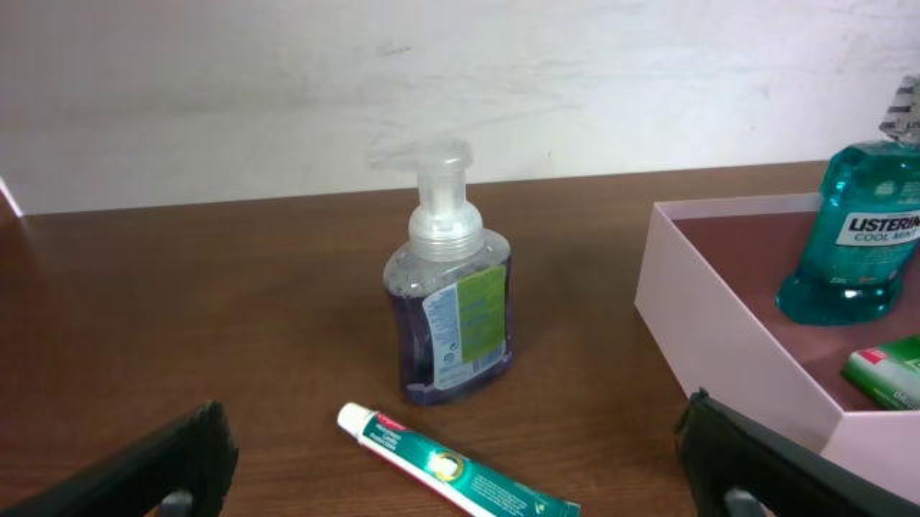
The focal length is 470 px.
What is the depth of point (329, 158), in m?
0.590
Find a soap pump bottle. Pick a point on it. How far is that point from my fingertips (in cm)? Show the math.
Where the fingertips would meet: at (456, 424), depth ≈ 9.5 cm
Soap pump bottle: at (449, 267), depth ≈ 25.5 cm
Ahead = object depth − fingertip depth = 25.5 − 9.5 = 16.0 cm
Right of the fingertips ≈ -0.6 cm
Down from the fingertips ≈ -2.9 cm
Total distance = √(ahead² + right² + down²) = √(16.0² + (-0.6)² + (-2.9)²) = 16.3 cm
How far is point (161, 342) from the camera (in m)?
0.375
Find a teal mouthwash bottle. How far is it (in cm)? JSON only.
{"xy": [841, 289], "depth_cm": 32.8}
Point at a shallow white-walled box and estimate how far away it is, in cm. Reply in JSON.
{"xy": [726, 243], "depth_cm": 34.8}
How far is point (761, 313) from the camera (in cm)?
36.4
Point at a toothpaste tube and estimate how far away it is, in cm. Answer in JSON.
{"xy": [475, 487], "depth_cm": 24.1}
